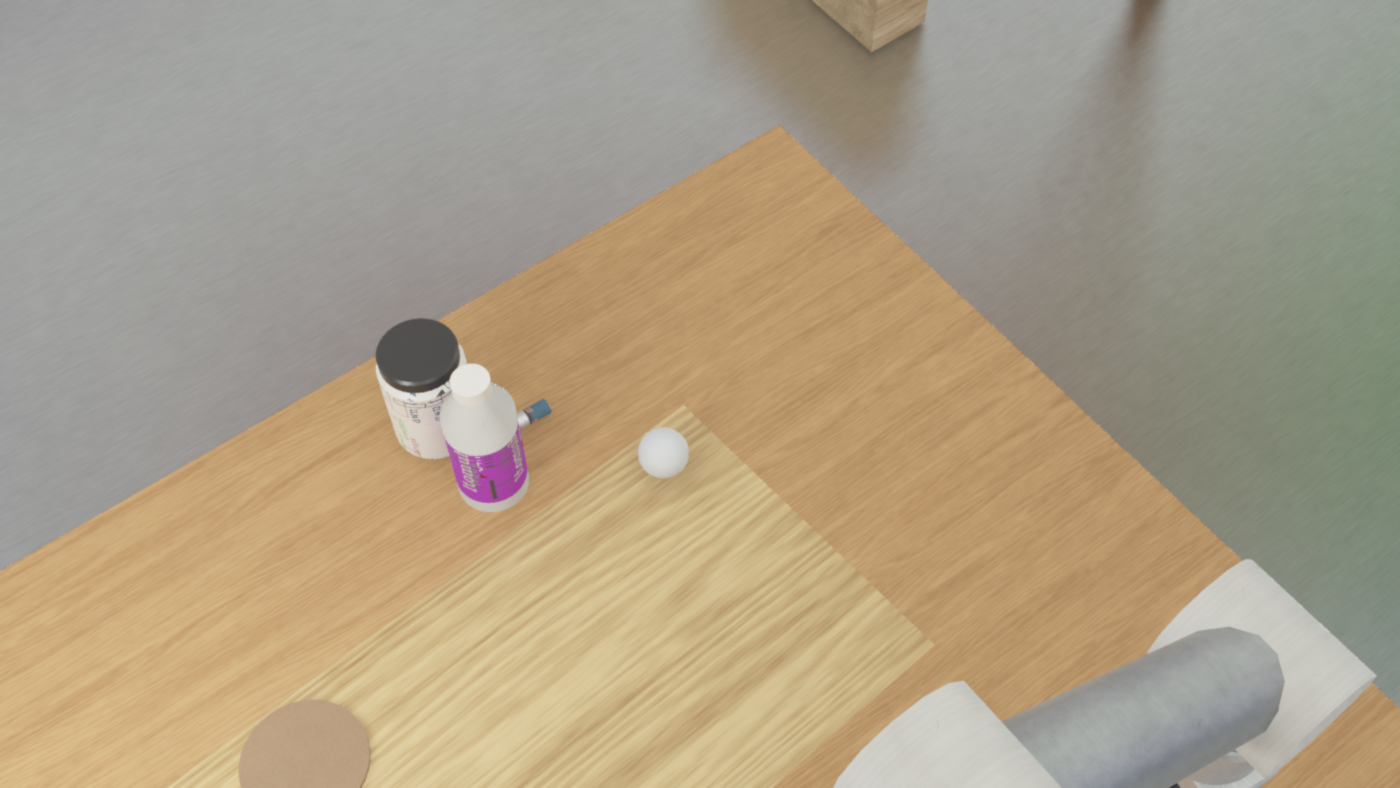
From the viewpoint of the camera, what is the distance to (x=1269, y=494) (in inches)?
87.64

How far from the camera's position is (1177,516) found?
4.156ft

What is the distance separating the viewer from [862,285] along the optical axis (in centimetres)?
140.0

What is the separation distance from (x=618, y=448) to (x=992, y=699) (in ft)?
1.213

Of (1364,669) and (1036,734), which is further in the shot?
(1364,669)

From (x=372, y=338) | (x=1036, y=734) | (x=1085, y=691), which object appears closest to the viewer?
(x=1036, y=734)

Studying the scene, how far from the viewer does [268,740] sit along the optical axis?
1162mm

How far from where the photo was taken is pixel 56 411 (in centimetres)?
231.9

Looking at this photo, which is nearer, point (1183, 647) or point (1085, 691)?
point (1085, 691)

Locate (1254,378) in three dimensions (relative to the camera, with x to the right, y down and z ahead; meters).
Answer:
(0.840, -0.023, 2.337)

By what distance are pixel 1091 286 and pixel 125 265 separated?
153.9 cm

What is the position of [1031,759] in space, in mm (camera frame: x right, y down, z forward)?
(127, 140, 593)

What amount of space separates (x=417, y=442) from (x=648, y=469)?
19.3cm

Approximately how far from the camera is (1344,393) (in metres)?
2.321

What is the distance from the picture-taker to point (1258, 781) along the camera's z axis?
2.839ft

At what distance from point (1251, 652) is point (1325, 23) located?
7.711ft

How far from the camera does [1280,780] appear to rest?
114.4 centimetres

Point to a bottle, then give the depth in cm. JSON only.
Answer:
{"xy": [484, 441], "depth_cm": 118.5}
